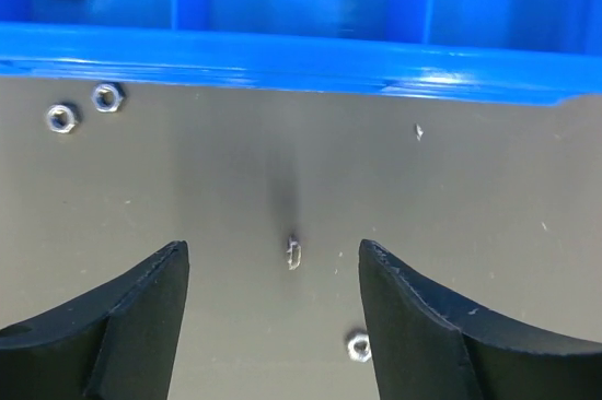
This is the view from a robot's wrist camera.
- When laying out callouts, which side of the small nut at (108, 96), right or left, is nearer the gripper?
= right
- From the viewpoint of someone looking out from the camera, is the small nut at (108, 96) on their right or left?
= left
